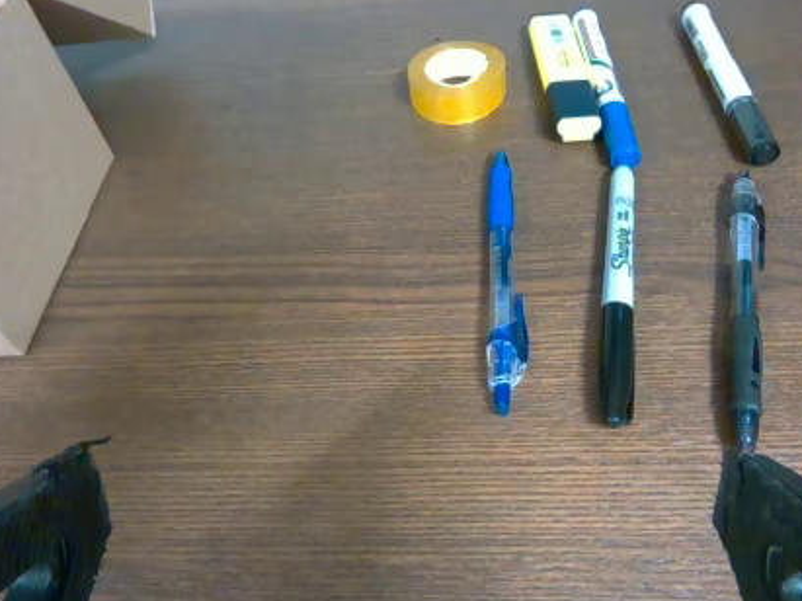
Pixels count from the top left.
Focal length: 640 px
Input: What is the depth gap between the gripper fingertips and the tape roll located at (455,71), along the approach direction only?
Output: I'd say 294 mm.
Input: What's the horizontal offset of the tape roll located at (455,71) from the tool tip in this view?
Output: Just about 19 mm right.
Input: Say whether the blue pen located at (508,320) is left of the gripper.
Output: No
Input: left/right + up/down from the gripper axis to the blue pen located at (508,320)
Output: Go 35 mm right and 59 mm down.
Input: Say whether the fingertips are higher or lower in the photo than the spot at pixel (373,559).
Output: In the photo, the fingertips appear higher than the spot at pixel (373,559).
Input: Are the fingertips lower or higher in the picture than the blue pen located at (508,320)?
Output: The fingertips are lower in the picture.
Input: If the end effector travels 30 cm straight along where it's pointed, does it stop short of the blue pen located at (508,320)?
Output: No
